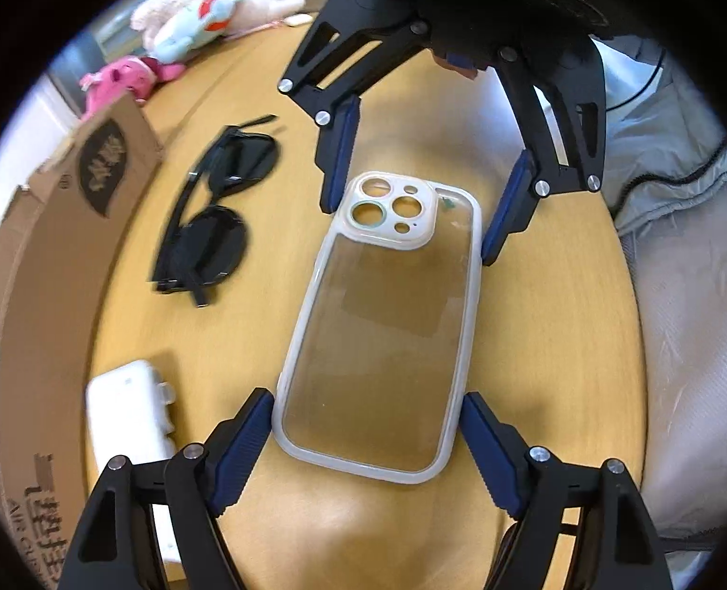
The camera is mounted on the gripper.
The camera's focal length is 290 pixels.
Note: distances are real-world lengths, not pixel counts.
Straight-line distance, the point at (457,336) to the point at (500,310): 28 mm.
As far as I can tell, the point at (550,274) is 132 mm from the camera.
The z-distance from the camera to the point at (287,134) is 172 mm.
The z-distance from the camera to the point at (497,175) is 160 mm.
